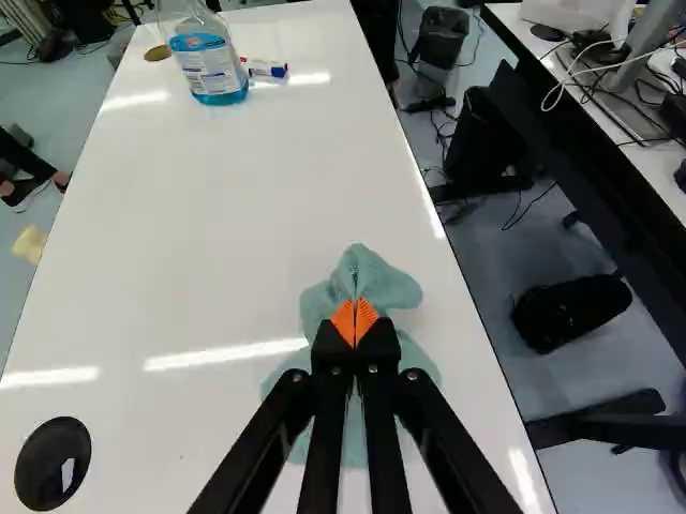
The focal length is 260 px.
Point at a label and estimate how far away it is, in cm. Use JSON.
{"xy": [204, 54], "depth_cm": 43.0}
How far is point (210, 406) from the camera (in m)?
0.280
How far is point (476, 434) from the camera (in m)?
0.267
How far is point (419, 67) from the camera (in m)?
1.593
